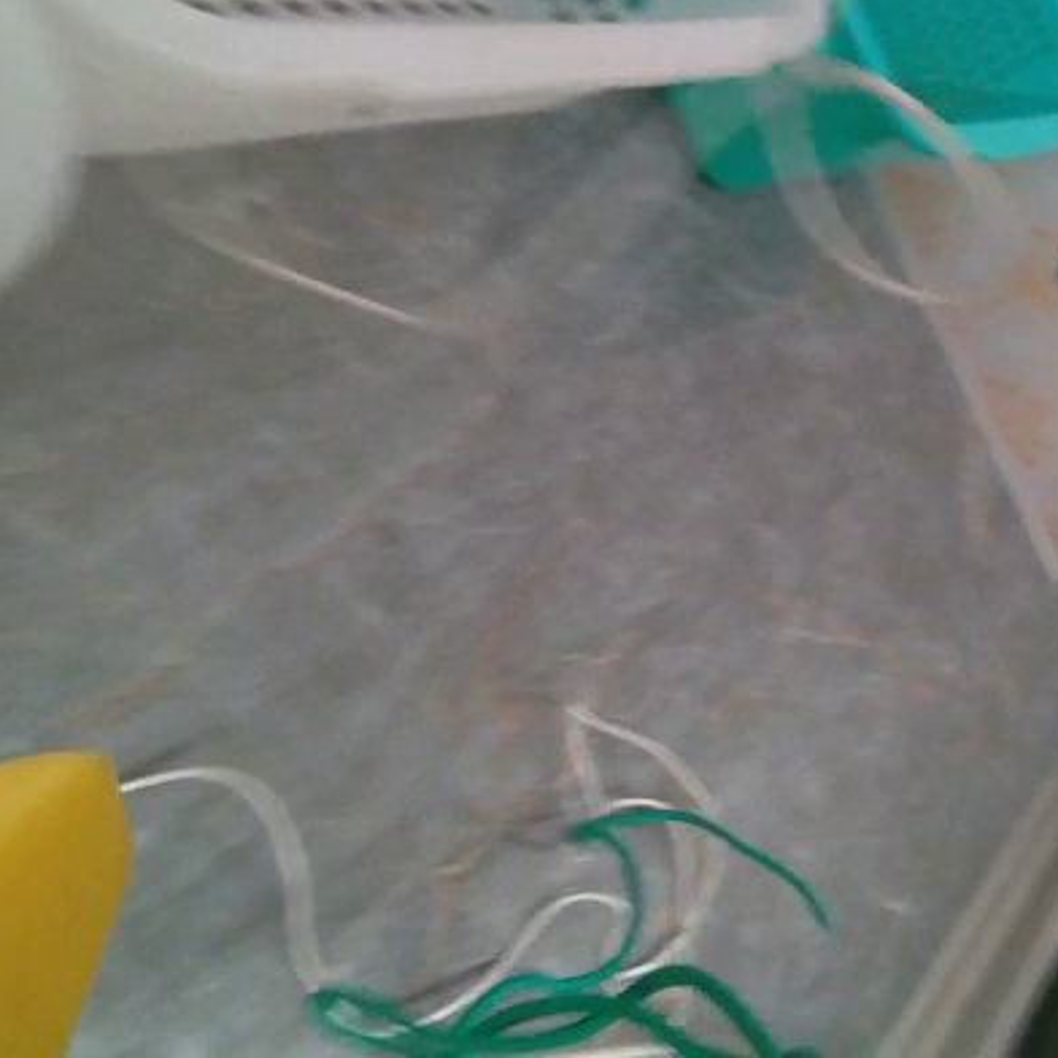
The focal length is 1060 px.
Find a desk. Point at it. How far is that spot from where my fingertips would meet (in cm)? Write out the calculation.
Where the fingertips would meet: pixel (642, 805), depth ~ 9.4 cm
Desk: pixel (319, 573), depth ~ 27.7 cm
Forward = object depth - fingertip depth = 27.7 - 9.4 = 18.3 cm
Right of the fingertips ~ -8.2 cm
Down from the fingertips ~ 0.7 cm
Straight-line distance = sqrt(forward**2 + right**2 + down**2) = sqrt(18.3**2 + (-8.2)**2 + 0.7**2) = 20.1 cm
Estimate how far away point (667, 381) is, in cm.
39.6
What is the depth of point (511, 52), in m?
0.234
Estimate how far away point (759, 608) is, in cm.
38.9
